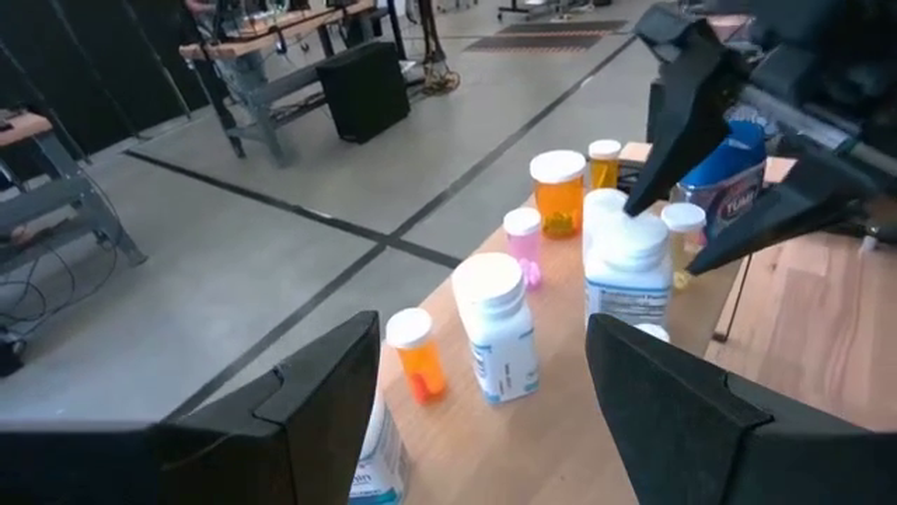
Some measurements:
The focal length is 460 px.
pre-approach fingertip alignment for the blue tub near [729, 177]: right by 181 mm, up by 1 mm
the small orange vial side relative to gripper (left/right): left
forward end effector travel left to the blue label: 119 mm
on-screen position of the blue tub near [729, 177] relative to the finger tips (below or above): above
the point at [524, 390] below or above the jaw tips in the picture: below
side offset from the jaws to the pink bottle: right by 42 mm
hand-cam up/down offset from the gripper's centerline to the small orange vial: down by 83 mm
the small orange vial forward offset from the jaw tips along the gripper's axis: 129 mm
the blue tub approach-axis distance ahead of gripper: 214 mm
